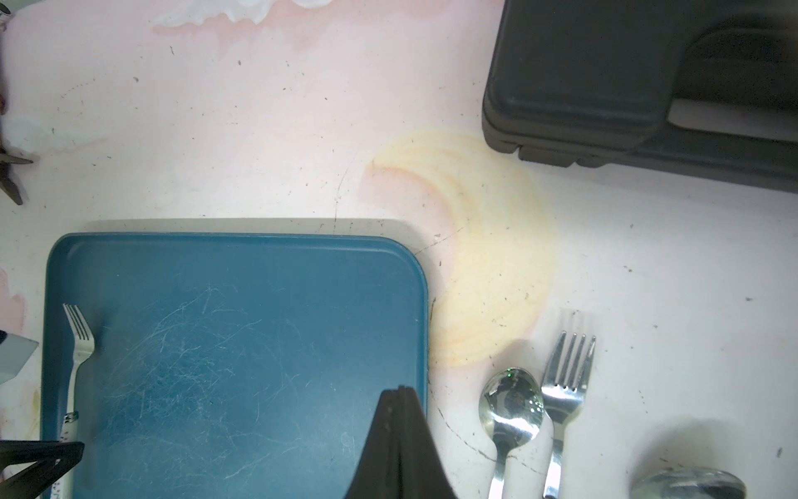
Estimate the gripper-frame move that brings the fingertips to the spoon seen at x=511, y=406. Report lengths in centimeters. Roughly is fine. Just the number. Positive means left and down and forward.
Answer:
-7, 6, 4
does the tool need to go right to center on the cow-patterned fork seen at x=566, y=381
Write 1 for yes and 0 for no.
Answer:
1
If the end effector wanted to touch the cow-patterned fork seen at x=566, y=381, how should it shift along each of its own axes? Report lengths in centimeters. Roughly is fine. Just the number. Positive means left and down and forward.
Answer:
-10, 5, 5
